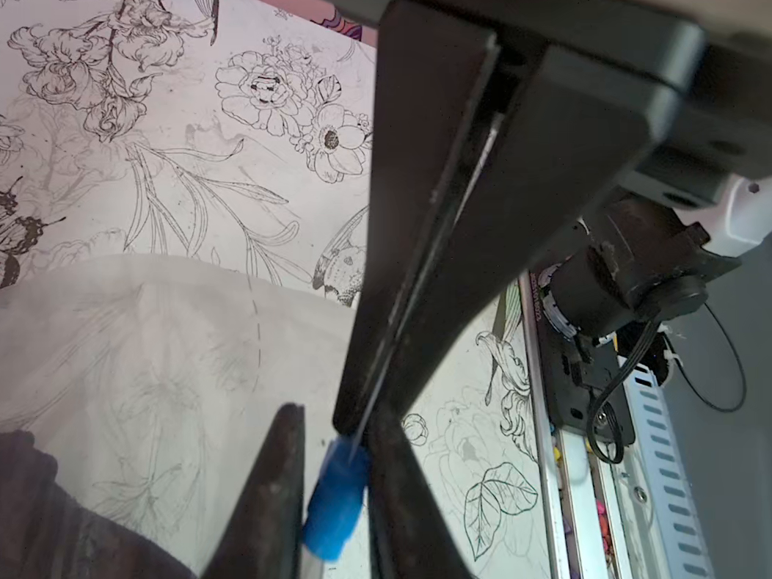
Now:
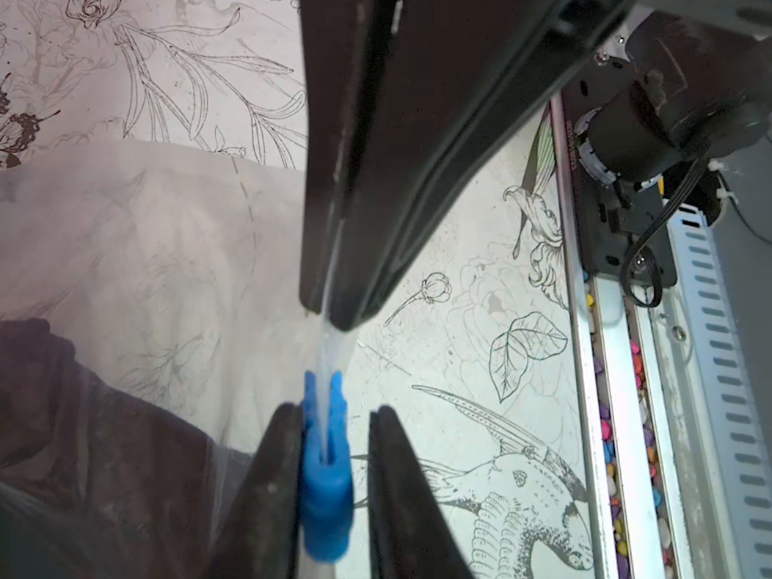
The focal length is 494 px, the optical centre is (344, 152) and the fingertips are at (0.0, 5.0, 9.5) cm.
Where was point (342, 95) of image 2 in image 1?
[407, 256]
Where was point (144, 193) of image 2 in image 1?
[140, 306]
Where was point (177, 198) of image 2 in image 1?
[173, 314]
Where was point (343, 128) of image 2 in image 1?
[403, 282]
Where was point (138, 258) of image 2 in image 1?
[124, 376]
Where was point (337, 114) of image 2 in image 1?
[399, 270]
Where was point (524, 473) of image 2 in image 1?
out of view
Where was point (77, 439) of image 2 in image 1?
[51, 574]
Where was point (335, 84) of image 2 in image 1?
[401, 246]
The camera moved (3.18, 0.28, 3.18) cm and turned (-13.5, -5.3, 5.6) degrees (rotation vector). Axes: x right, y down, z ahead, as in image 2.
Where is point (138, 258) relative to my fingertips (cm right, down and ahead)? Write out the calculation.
In image 1: (124, 376)
Lens distortion: small
With the camera's turn undone = (124, 376) rotated by (13.5, 5.3, -5.6) degrees = (206, 258)
Disparity in x = 206 - 138 = 68 px
Pixels from centre = 206 - 344 = -138 px
Depth = (focal length * move right - pixels from centre * move ahead) / disparity = (494 * 3.18 - (-138) * 3.18) / 68 = (1570.92 - (-438.84)) / 68 = 2009.76 / 68 = 29.6 cm
Right of the camera ≈ -12.3 cm
Down from the camera ≈ 6.0 cm
From the fingertips = (right, down, depth) - fingertips = (-12.3, 6.0, 29.6) - (0.0, 5.0, 9.5) = (-12.3, 1.0, 20.1) cm
Would closing now pinch that exact spot? no
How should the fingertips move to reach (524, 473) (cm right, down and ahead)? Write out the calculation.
In image 1: out of view, so can't triangulate
Depth by eye ≈ 29.1 cm
Right of the camera ≈ 10.7 cm
Down from the camera ≈ 17.8 cm
From the fingertips = (right, down, depth) - fingertips = (10.7, 17.8, 29.1) - (0.0, 5.0, 9.5) = (10.7, 12.8, 19.6) cm
Would closing now pinch that exact spot? no
